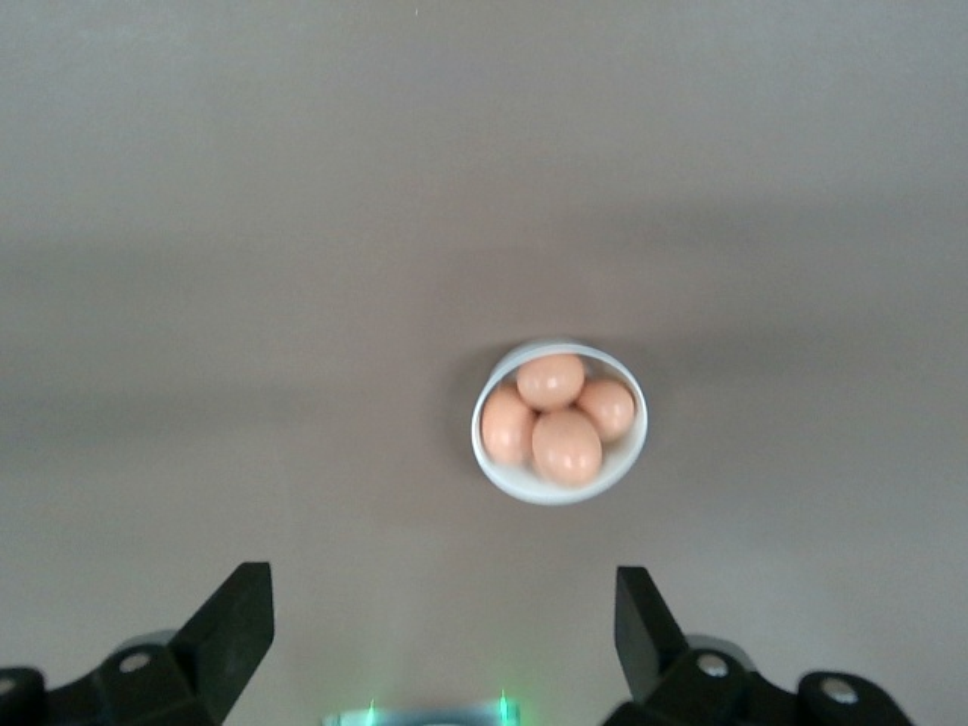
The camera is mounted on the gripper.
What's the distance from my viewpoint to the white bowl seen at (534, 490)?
41.1 cm
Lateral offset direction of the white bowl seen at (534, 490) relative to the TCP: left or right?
right
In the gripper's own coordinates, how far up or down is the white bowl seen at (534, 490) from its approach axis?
5.7 cm down
